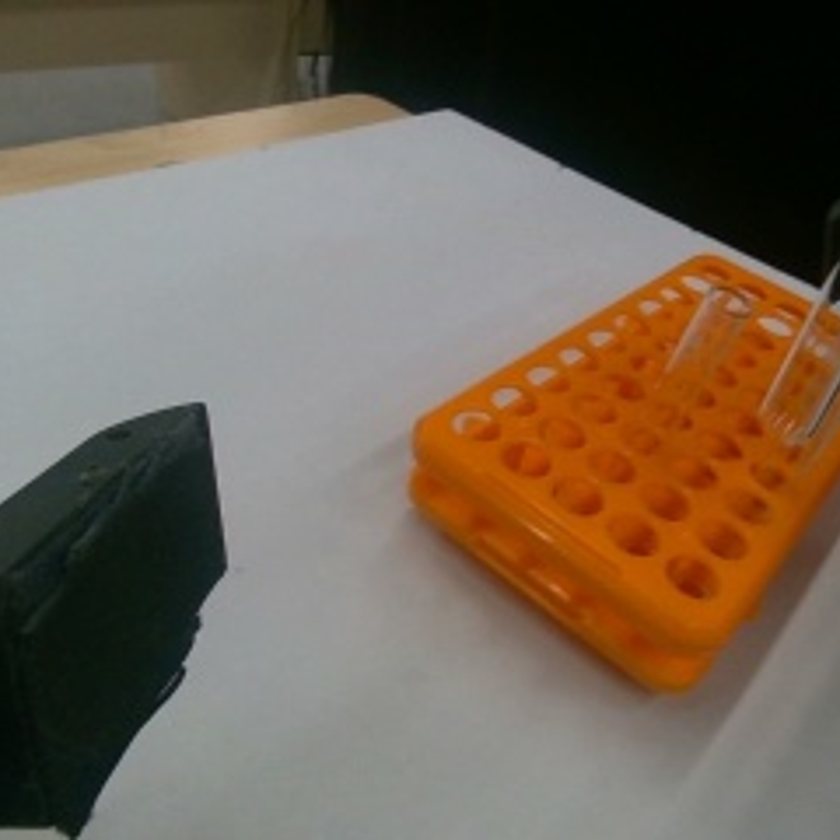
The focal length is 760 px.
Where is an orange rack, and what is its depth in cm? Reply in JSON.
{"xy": [638, 516], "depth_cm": 25.3}
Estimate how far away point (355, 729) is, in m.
0.229
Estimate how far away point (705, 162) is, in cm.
117.4
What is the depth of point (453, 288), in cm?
43.6
